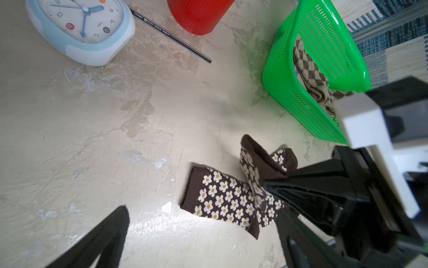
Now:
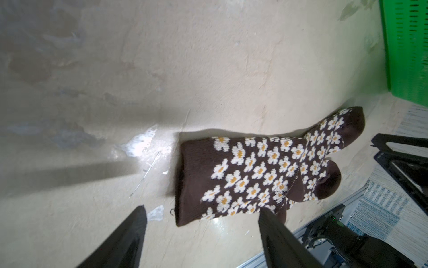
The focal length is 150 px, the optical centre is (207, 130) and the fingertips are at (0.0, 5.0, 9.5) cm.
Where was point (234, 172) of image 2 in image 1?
[213, 185]
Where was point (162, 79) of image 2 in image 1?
[171, 135]
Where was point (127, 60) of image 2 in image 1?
[160, 128]
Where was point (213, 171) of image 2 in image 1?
[203, 179]
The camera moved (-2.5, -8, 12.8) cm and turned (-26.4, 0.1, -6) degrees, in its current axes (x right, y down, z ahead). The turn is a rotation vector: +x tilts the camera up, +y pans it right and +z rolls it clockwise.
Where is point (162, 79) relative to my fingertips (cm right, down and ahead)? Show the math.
Same point in image 1: (171, 135)
Lens distortion: small, but non-square pixels can throw off triangulation
Depth by eye ≈ 9.8 cm
Right of the camera ≈ -3.0 cm
Down from the camera ≈ -3.1 cm
From the fingertips = (right, down, depth) − fingertips = (-3.0, -3.1, 9.8) − (0.0, 5.0, 9.5) = (-3.0, -8.1, 0.3) cm
If I closed now, would that point be between the fingertips? no
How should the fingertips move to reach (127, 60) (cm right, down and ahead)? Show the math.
Same point in image 1: (160, 128)
Lens distortion: small
With the camera's turn undone = (160, 128) rotated by (26.4, -0.1, 6) degrees = (158, 47)
Parallax in x = 158 − 127 = 31 px
Pixels from centre = 158 − 207 = -49 px
Depth = (focal length × move right − pixels from centre × move ahead) / parallax = (150 × (-2.5) − (-49) × 12.8) / 31 = (-375 − (-627.2)) / 31 = 252.2 / 31 = 8.1 cm
Right of the camera ≈ -4.4 cm
Down from the camera ≈ -3.6 cm
From the fingertips = (right, down, depth) − fingertips = (-4.4, -3.6, 8.1) − (0.0, 5.0, 9.5) = (-4.4, -8.6, -1.4) cm
If I closed now, would that point be between the fingertips? no
